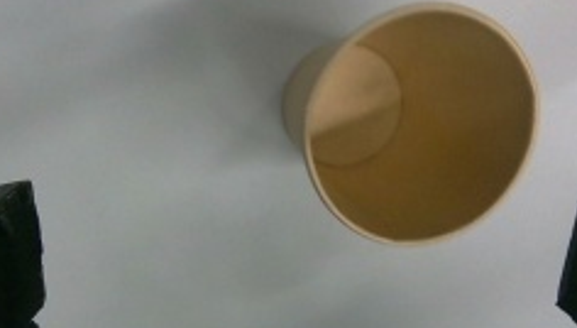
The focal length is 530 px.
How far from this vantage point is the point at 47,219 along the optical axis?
21.8 cm

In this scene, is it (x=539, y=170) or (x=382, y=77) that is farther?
(x=539, y=170)

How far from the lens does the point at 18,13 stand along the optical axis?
200mm

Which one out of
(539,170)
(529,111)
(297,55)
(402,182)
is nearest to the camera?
(529,111)

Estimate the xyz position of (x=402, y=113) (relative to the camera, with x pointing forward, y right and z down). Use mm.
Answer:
(237, 49, -22)

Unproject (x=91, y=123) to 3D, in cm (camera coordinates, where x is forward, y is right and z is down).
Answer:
(21.5, -8.1, -1.7)

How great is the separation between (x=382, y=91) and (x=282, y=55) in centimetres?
4.7

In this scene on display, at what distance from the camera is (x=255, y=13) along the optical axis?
220 mm

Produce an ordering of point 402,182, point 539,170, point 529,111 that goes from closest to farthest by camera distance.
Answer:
point 529,111 < point 402,182 < point 539,170

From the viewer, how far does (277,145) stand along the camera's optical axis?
234 millimetres

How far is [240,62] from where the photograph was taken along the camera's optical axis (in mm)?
223

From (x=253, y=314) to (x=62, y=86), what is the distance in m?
0.13

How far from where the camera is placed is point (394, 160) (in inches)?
8.83

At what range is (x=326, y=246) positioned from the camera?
24.9 centimetres

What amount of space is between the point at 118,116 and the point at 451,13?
0.13 metres

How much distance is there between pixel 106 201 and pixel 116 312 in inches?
2.05

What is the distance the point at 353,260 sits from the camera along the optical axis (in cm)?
25.4

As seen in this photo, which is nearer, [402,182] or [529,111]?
[529,111]

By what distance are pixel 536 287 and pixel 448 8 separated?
182 mm

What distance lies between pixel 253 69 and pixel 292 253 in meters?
0.09

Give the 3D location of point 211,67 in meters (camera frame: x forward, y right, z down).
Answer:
(0.221, -0.032, -0.040)

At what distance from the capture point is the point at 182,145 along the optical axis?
0.23m
